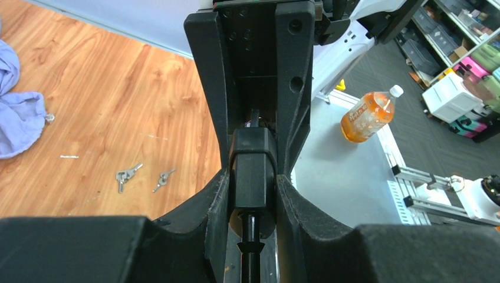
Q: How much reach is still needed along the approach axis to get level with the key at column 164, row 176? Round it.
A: approx. 0.18 m
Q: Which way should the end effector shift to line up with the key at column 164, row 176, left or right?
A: left
